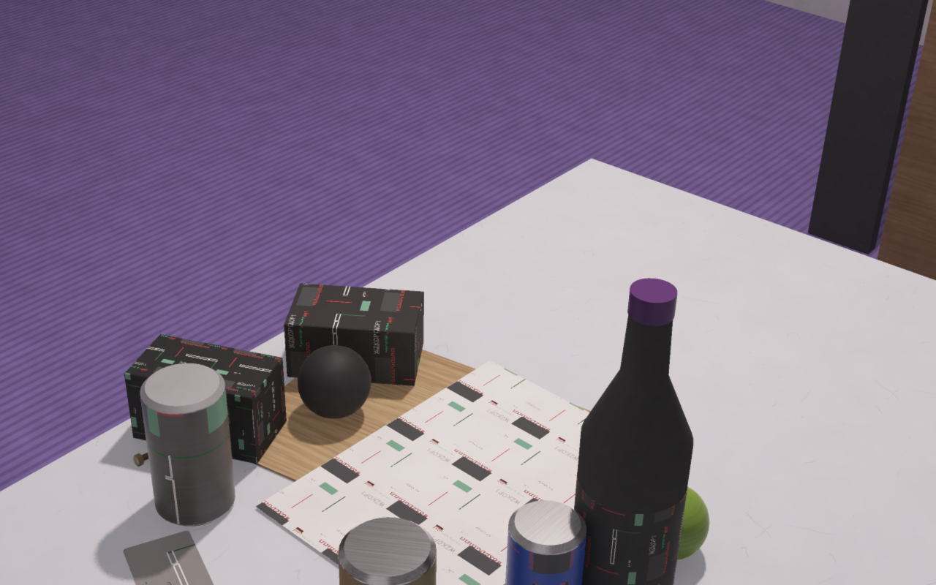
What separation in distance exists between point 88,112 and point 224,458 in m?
2.665

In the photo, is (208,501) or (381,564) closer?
(381,564)

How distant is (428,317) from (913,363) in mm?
489

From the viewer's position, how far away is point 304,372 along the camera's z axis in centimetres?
115.3

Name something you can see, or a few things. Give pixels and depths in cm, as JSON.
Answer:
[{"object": "can", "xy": [189, 444], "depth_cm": 101.0}, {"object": "box", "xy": [358, 328], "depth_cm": 120.0}]

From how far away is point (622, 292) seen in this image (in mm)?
1388

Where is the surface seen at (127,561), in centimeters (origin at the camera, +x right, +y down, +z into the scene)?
(-26.9, 21.3, 102.0)

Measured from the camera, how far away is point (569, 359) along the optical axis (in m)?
1.277

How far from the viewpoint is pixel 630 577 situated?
0.888 meters

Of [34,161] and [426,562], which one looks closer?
[426,562]

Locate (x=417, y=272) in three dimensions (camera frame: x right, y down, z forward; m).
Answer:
(-0.055, -0.022, 1.414)

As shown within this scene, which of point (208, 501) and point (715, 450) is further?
point (715, 450)

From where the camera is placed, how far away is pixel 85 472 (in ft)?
3.652

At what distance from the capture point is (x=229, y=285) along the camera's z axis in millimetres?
2751

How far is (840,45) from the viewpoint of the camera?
13.341ft

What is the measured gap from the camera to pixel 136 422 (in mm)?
1139

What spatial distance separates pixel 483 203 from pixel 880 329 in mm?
1821

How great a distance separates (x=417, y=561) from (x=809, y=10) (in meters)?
3.825
